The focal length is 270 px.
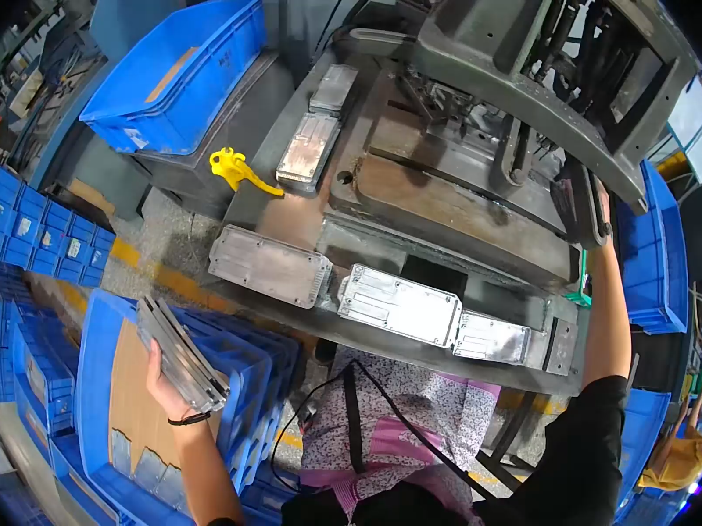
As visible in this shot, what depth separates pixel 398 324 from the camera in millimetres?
325

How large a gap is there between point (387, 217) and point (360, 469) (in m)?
0.42

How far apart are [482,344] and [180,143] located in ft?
2.49

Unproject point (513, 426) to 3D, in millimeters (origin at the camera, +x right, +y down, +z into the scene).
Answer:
(673, 665, 805)

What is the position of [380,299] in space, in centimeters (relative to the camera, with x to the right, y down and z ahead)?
(3.6, 4.6, 33.2)

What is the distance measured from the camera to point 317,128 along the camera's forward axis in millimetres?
459

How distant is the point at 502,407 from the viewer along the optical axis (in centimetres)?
103.4

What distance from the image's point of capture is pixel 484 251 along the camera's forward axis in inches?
14.29

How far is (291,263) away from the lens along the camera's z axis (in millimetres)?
333

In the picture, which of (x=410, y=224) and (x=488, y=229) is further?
(x=410, y=224)

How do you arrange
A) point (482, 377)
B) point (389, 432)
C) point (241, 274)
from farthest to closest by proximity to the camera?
point (389, 432) → point (482, 377) → point (241, 274)

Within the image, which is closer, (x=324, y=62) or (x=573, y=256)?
(x=573, y=256)

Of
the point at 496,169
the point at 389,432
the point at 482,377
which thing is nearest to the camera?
the point at 496,169

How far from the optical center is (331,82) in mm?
479

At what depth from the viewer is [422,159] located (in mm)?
357

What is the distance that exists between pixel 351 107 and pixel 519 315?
56.1 centimetres

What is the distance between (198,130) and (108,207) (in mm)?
860

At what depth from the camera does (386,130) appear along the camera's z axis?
1.207 feet

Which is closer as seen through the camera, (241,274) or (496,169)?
(496,169)

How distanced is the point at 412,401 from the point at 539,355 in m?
0.29

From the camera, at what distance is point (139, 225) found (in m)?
1.20

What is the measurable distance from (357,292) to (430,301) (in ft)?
0.31

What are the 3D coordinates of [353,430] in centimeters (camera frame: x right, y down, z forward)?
(0.7, 31.5, 43.7)
